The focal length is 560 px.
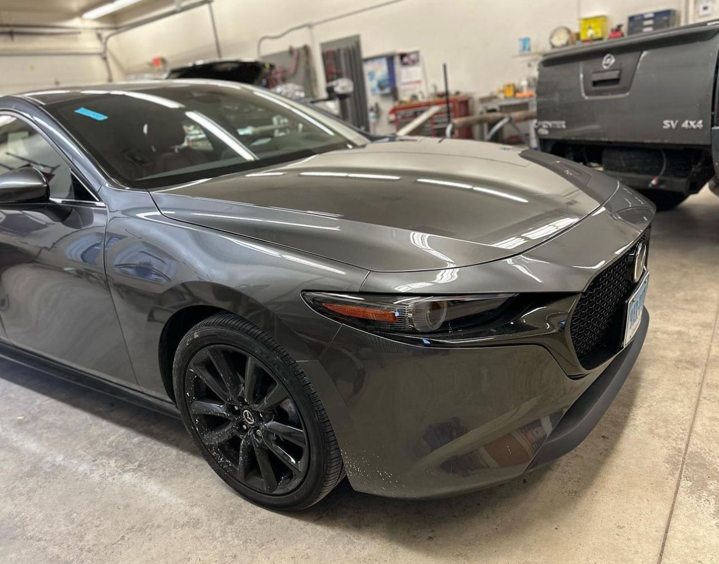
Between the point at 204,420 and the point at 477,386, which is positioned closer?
the point at 477,386

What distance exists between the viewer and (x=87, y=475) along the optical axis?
1818mm

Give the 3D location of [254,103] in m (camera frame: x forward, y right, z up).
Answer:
(2.51, -0.47, 0.80)

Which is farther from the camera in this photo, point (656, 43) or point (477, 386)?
point (656, 43)

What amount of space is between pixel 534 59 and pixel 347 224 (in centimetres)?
726

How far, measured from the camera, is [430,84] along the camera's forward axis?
347 inches

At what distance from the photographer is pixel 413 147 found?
213cm

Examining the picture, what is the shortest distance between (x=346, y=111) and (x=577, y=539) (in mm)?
9027

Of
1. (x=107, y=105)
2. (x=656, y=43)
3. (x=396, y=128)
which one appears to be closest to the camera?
(x=107, y=105)

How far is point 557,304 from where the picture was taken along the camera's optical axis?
1.18 m

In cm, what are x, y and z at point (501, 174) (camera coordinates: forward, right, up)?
(169, 43, 32)

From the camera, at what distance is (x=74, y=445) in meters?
2.00

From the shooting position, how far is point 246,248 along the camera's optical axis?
1.34 meters

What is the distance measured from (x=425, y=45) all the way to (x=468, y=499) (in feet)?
27.1

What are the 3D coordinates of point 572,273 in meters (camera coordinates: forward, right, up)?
(1.20, 0.46, 0.02)

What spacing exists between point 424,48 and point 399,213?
26.4 feet

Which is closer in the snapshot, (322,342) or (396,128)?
(322,342)

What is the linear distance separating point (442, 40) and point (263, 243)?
802 centimetres

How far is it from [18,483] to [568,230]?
1.86m

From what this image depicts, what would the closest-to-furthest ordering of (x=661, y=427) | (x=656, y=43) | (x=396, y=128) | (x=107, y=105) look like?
(x=661, y=427)
(x=107, y=105)
(x=656, y=43)
(x=396, y=128)

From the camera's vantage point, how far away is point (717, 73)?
246 cm

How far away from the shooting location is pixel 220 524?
5.00ft

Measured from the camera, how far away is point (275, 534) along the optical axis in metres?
1.47
